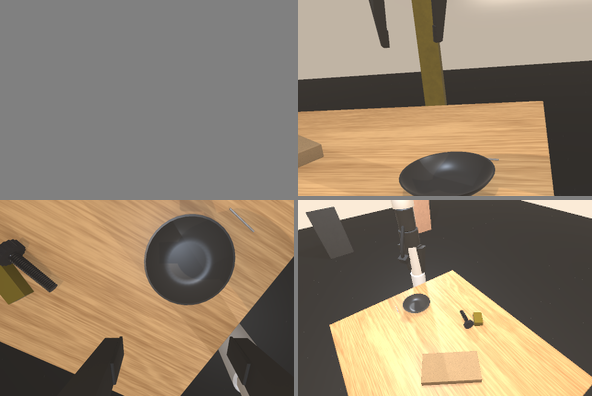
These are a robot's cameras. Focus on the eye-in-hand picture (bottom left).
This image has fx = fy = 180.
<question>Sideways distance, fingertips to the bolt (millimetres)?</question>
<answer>left by 246</answer>
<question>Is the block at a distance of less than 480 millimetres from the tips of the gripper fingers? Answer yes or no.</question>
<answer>yes</answer>
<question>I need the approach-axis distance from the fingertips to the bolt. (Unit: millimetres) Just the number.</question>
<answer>208</answer>
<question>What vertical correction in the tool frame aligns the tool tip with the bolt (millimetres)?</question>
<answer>up by 19</answer>
